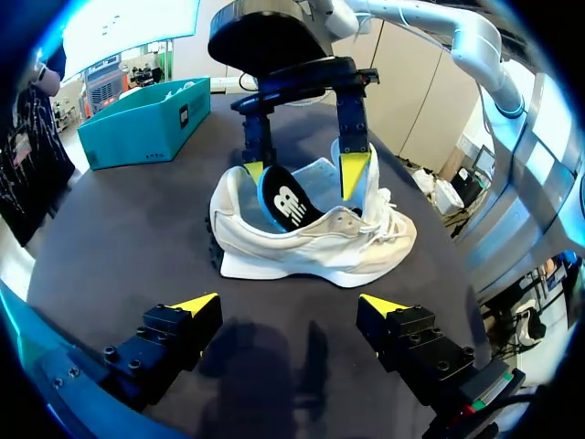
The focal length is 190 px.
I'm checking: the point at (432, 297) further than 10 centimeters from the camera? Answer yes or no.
yes
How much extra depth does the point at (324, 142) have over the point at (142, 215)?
The point at (324, 142) sits 25.9 centimeters further back.
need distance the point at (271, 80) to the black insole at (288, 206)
approx 11.2 centimeters
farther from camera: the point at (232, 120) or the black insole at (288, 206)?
The point at (232, 120) is the more distant one.
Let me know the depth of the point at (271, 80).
12.8 centimeters or so.
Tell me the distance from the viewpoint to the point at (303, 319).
The depth is 20.3 centimeters.
